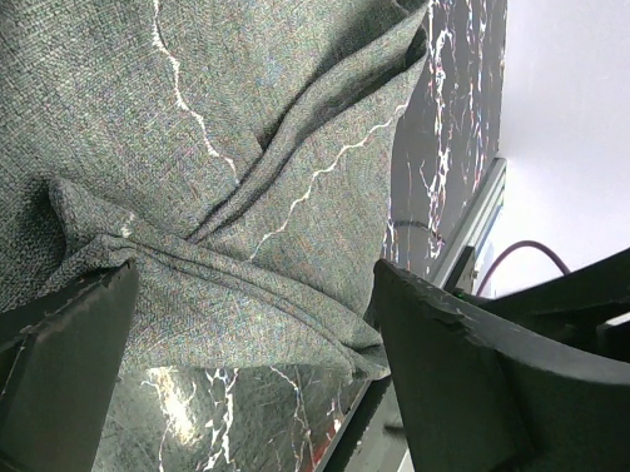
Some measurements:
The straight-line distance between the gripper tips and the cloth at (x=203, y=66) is 8 centimetres.
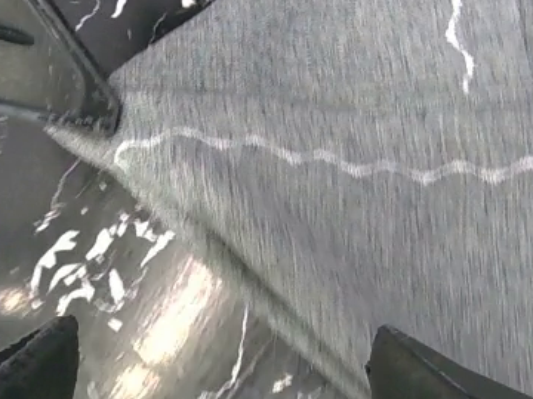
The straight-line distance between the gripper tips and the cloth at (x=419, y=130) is 11 centimetres.
